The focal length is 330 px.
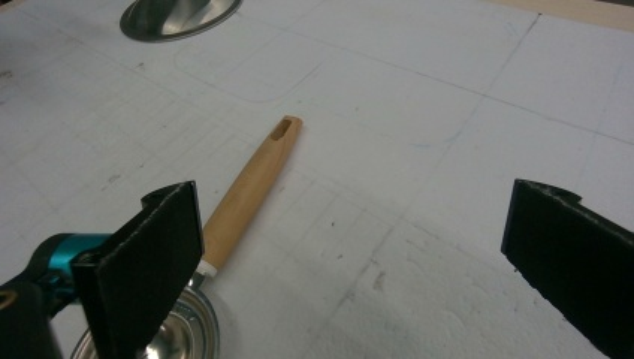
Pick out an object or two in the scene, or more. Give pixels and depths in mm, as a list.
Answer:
- handle (250,186): 192 mm

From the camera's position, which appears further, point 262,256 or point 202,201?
point 202,201

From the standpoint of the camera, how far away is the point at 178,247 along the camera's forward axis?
0.261 feet

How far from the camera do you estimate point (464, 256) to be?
0.536 feet

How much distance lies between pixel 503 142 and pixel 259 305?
17.4 cm

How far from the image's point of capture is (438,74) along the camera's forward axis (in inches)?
9.83

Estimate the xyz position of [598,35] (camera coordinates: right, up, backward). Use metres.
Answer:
(0.220, 0.112, -0.252)

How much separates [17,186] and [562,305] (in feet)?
1.059

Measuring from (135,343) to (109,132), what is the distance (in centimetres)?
24.9

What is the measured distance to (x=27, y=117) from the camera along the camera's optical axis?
0.949ft

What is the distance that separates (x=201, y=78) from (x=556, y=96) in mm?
278

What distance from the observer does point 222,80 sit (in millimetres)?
284

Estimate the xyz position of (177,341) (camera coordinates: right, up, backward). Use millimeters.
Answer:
(-66, -78, -154)

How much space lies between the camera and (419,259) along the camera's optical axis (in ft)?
0.545

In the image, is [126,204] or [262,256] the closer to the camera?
[262,256]

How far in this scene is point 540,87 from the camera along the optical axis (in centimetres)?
22.7

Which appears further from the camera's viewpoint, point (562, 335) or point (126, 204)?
point (126, 204)

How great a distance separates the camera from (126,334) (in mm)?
60
